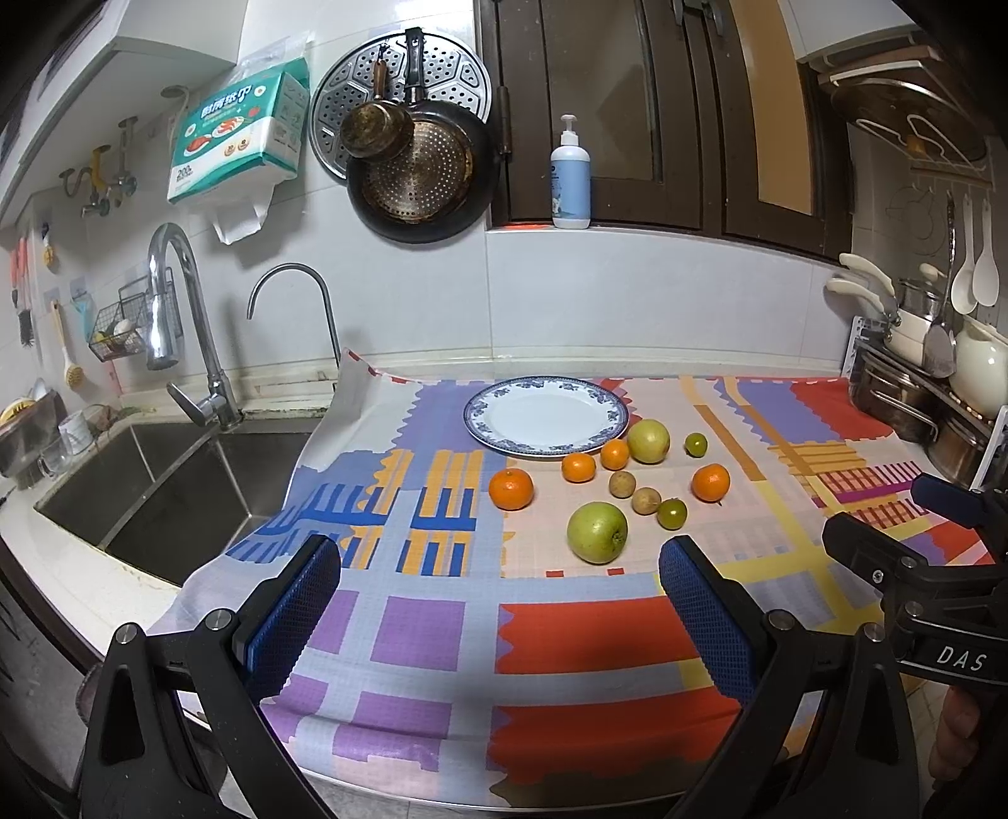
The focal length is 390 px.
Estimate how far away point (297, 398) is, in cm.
63.9
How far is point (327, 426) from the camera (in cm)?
50.2
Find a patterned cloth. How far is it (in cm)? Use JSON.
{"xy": [470, 663], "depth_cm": 22.6}
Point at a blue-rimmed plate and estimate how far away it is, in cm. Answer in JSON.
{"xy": [537, 416], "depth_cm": 52.3}
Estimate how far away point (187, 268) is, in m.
0.448
